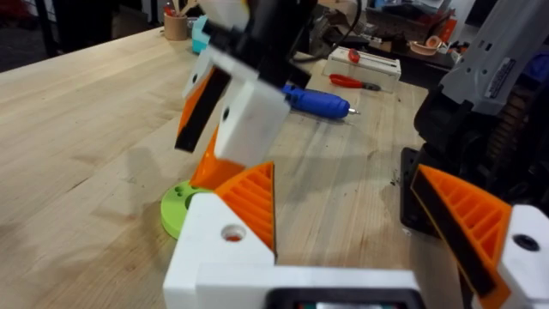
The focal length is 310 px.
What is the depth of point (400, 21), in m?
1.197
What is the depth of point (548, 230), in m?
0.110
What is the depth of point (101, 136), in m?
0.446
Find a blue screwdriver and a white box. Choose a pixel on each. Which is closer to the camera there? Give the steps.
Blue screwdriver: pixel (317, 102), depth: about 58.9 cm
White box: pixel (364, 67), depth: about 81.9 cm
Compare the depths: 58.9 < 81.9
Answer: blue screwdriver
